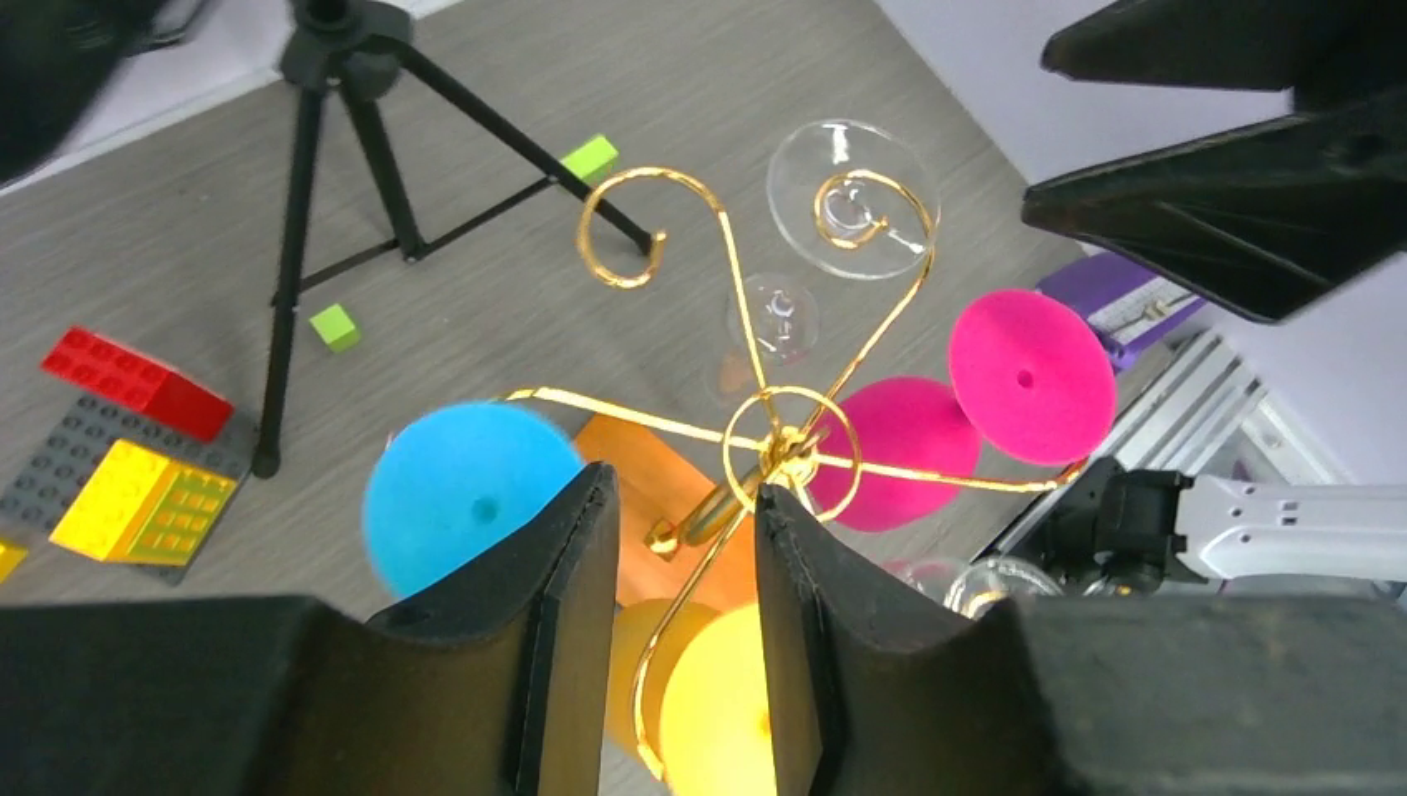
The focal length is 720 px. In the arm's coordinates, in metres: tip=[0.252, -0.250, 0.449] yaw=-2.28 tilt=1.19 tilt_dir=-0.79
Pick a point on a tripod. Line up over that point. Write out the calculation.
Tripod: at (349, 50)
Going straight down, the gripper lands at: (582, 588)
Offset right in the picture ≈ -0.139 m
Offset up in the picture ≈ 0.238 m
Picture right, in the arm's axes = (cos(yaw), sin(yaw)) = (cos(-2.28), sin(-2.28)) = (-0.651, -0.759)
Picture up, in the arm's axes = (-sin(yaw), cos(yaw)) = (0.759, -0.651)
Move = offset right · picture right + offset up · picture up = -0.139 · (-0.651, -0.759) + 0.238 · (0.759, -0.651) = (0.271, -0.049) m
New position = tip + move = (0.252, -0.250) + (0.271, -0.049) = (0.523, -0.299) m
Length of the move = √(0.271² + (-0.049)²) = 0.275 m
Lined up before the move (within 0.02 m)? 0.275 ≥ 0.02, so no
